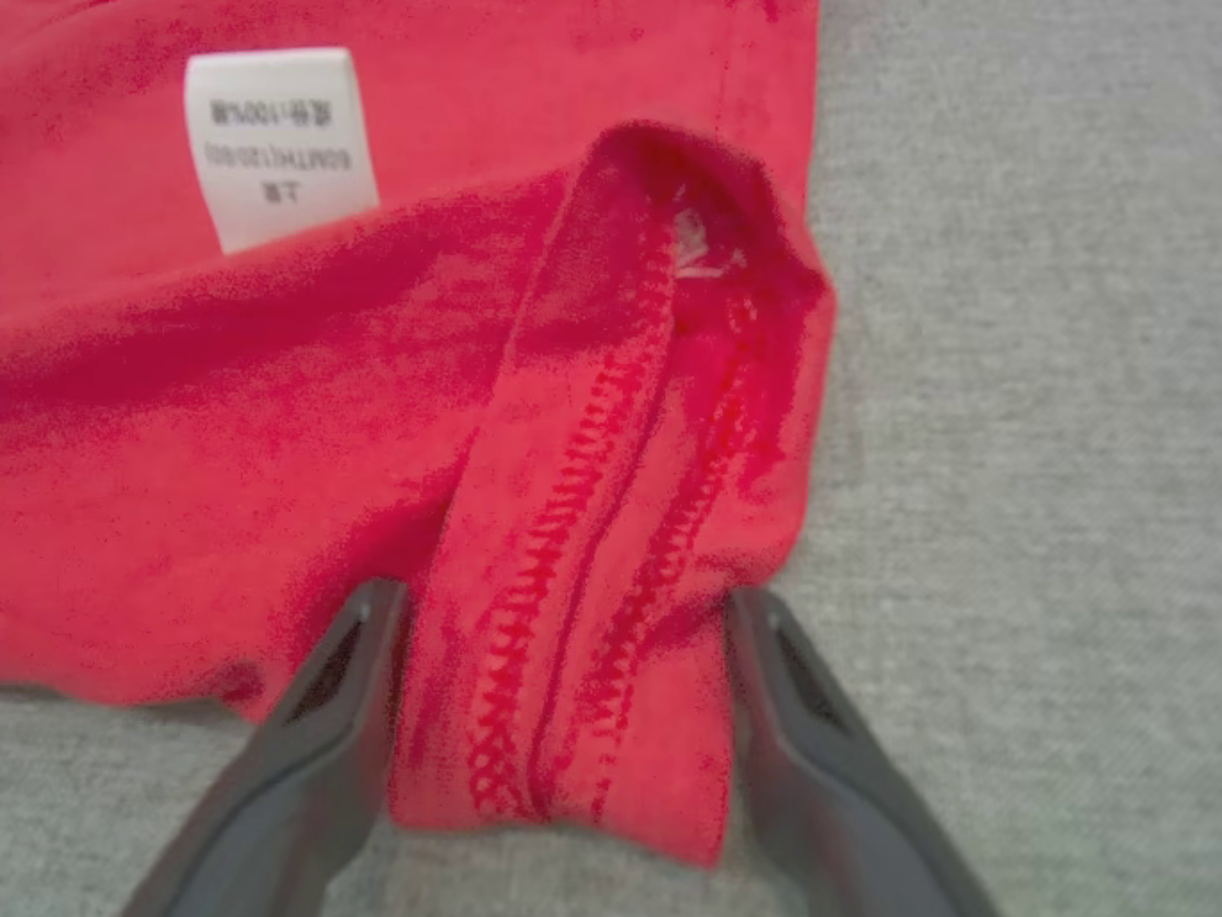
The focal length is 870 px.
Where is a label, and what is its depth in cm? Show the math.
Position in the image: (273, 116)
Edges: (194, 158), (363, 126)
Size in the image = √((363 − 194)² + (158 − 126)²) = 172 px
True size ≈ 2.3 cm
Depth = focal length × true size / size in the image = 870 × 2.3 / 172 = 11.6 cm
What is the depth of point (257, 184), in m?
0.113
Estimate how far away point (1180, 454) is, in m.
0.106
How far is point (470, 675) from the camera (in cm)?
9.4
